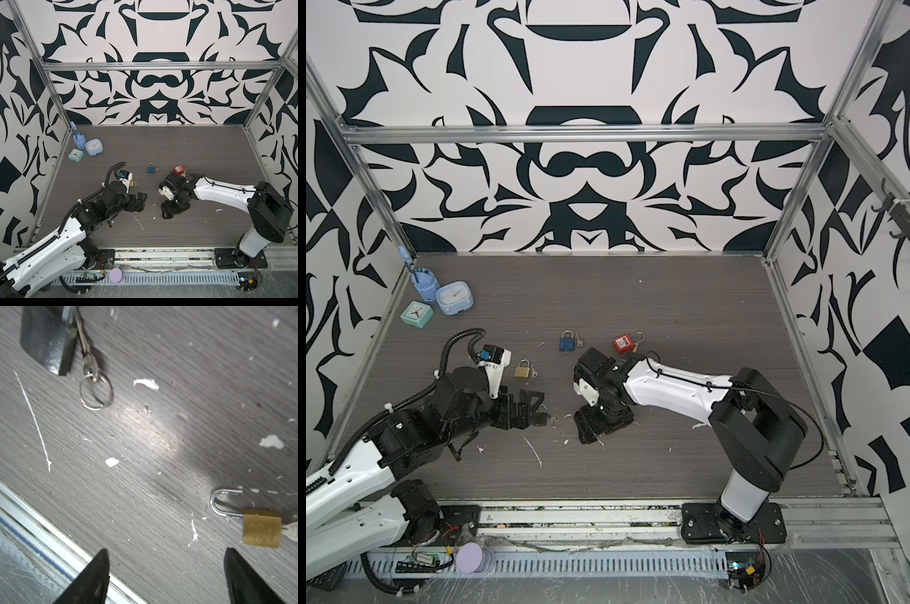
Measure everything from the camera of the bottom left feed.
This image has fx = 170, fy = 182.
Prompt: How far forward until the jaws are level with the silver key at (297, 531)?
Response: Close to 1.1 cm.

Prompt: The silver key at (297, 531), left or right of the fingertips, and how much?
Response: It comes to 7.9 cm right.

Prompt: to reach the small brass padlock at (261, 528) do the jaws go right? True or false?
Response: True.

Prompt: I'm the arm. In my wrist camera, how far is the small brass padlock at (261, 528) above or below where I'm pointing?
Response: Target offset 0.8 cm up.

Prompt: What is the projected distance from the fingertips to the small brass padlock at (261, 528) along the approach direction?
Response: Around 1.0 cm forward.

